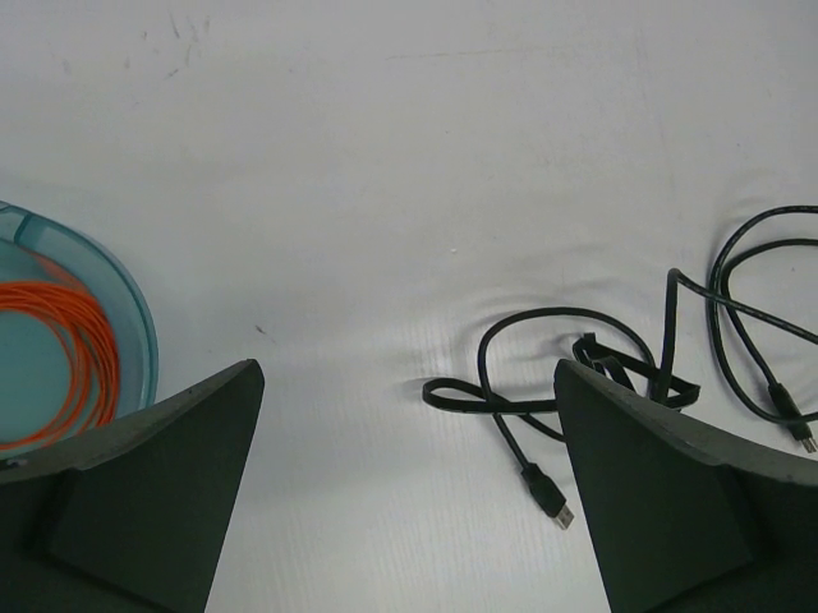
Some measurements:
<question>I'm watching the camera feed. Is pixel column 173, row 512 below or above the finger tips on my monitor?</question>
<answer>In the image, pixel column 173, row 512 is below the finger tips.</answer>
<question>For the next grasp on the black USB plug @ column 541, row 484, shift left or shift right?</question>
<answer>Easy: right.</answer>
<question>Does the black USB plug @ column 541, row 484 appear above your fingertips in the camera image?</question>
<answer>No.</answer>
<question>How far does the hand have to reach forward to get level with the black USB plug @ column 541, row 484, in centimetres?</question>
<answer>3.6 cm more.</answer>
